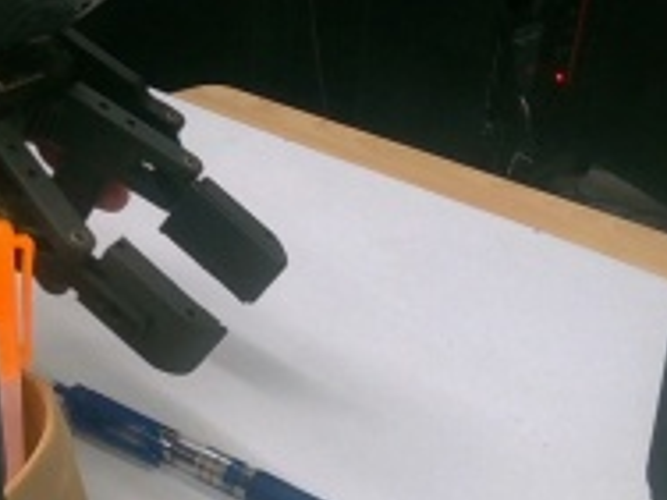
(1) Distance of the spot at 58,423 from camera < 3 in? True or false?
Solution: False
(2) Depth reading at the spot at 633,480? Tell me briefly.
Solution: In camera coordinates, the spot at 633,480 has a depth of 11.3 in.
(3) How much is the distance from the spot at 133,264 to the spot at 633,480? Tell me briefly.
Solution: distance from the spot at 133,264 to the spot at 633,480 is roughly 7.8 in
(4) how far apart the spot at 58,423 and the spot at 466,352
Tell me briefly.
Solution: The spot at 58,423 and the spot at 466,352 are 8.4 in apart.
(5) what is distance of the spot at 434,232 to the camera
Tell me briefly.
Solution: In this image, the depth of the spot at 434,232 is roughly 17.8 in.
(6) How far into the scene is the spot at 572,23, counting from the camera? Tell me briefly.
Solution: Seen from the camera, the spot at 572,23 lies at a depth of 81.7 in.
(7) Range to the spot at 466,352? Tell me briefly.
Solution: The estimated depth of the spot at 466,352 from the camera is 13.8 in.
